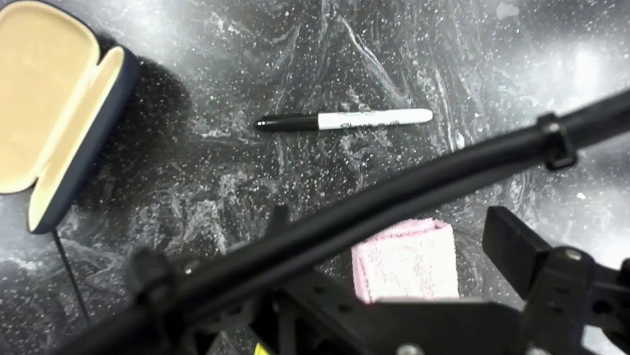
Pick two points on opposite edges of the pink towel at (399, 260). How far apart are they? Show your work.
Physical span ≈ 7.7 cm
Edges: (352, 263), (454, 257)
Span in the image = √((454 - 352)² + (263 - 257)²) = 102 px
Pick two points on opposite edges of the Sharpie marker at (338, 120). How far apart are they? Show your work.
Physical span ≈ 13.9 cm
Edges: (254, 124), (432, 116)
Span in the image = √((432 - 254)² + (124 - 116)²) = 178 px
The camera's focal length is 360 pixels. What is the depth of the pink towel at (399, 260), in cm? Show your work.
Depth = focal length × physical span / span in the image = 360 × 7.7 / 102 = 27.2 cm
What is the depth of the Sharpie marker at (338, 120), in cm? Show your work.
Depth = focal length × physical span / span in the image = 360 × 13.9 / 178 = 28.1 cm
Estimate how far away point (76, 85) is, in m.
0.288
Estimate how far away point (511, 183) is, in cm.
28.3
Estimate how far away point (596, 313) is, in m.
0.112
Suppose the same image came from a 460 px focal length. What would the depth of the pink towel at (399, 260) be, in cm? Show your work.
Depth = focal length × physical span / span in the image = 460 × 7.7 / 102 = 34.7 cm
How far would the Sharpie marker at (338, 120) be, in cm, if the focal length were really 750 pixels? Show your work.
Depth = focal length × physical span / span in the image = 750 × 13.9 / 178 = 58.6 cm
